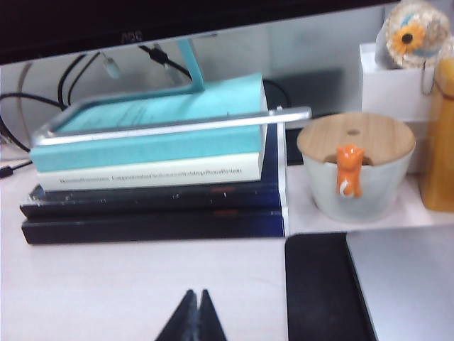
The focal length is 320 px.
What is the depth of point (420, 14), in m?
0.306
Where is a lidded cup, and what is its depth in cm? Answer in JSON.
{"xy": [354, 170], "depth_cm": 26.4}
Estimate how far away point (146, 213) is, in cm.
34.1
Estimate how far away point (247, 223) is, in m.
0.319
